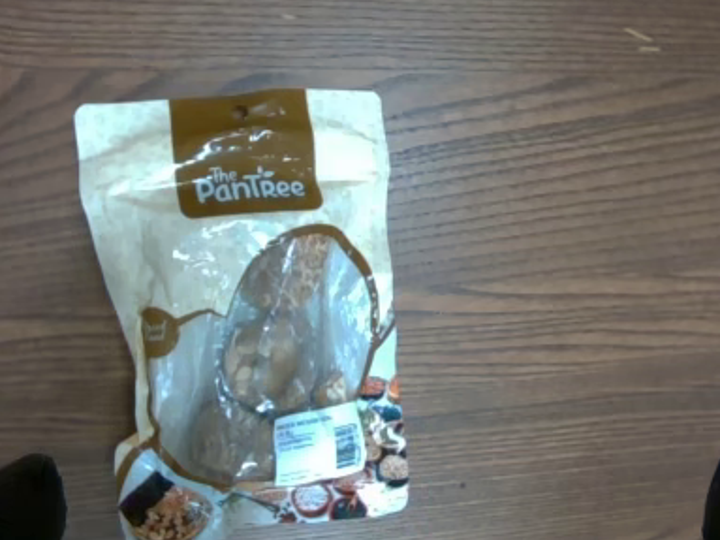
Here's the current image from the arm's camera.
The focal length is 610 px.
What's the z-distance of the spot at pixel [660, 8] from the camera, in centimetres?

36 centimetres

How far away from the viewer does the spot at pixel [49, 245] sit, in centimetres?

31 centimetres

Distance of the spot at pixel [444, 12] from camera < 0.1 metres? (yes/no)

no

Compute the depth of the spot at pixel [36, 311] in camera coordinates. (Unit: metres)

0.31 metres

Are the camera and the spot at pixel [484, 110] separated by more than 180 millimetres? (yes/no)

yes

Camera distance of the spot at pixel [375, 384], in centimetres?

33 centimetres

